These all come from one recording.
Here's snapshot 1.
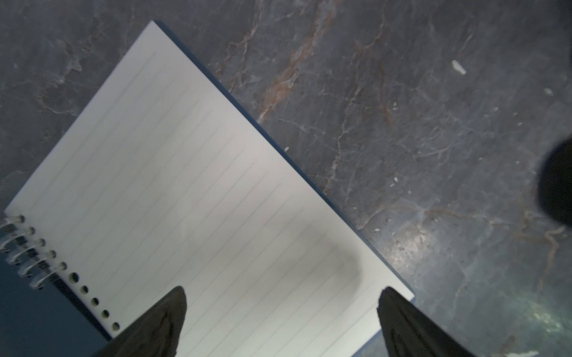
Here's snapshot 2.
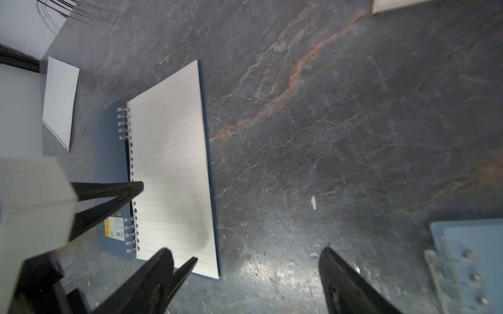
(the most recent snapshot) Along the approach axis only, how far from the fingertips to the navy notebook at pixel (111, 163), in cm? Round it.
19 cm.
